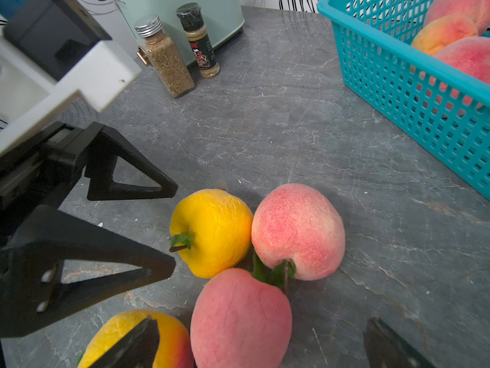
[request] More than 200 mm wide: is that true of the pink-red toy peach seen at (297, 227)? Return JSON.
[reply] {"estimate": false}
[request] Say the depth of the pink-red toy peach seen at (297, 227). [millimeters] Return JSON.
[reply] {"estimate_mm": 158}
